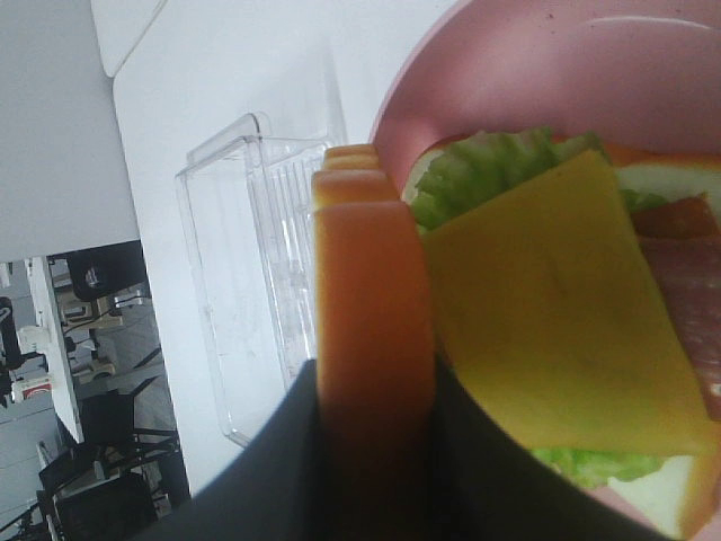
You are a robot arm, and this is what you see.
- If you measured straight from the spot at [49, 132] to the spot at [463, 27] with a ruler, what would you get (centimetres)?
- Roughly 60.4 centimetres in a straight line.
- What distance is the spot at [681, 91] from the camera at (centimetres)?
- Close to 15.5 centimetres.
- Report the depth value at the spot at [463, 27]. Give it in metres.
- Maybe 0.191 metres.
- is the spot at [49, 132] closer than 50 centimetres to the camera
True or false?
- False
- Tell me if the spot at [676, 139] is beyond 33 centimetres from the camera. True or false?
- False
